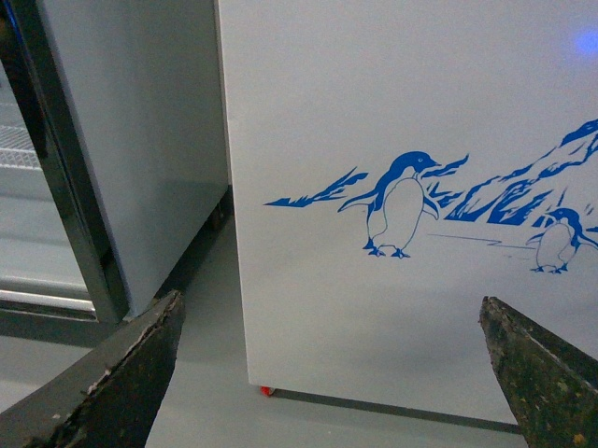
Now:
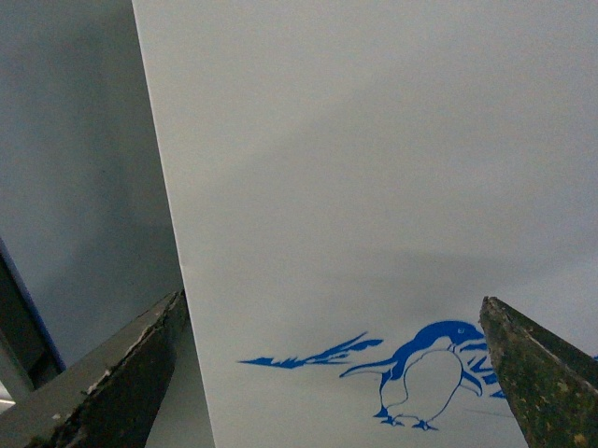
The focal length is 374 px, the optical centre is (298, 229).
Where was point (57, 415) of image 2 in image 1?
on the gripper
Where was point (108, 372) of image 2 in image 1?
on the gripper
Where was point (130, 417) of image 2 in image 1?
on the gripper
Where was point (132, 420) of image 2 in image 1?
on the gripper
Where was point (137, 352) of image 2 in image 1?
on the gripper
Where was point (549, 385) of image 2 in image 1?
on the gripper
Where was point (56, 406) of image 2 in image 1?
on the gripper
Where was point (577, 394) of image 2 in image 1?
on the gripper
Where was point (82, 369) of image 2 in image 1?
on the gripper
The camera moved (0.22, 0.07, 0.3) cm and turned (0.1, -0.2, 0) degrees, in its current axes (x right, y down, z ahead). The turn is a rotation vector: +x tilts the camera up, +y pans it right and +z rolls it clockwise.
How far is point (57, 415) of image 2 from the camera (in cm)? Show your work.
Match in image 1: it moves with the camera, so can't triangulate
Depth ≈ 5.9 cm
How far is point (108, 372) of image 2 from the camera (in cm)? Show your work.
Match in image 1: it moves with the camera, so can't triangulate
Depth ≈ 6.8 cm
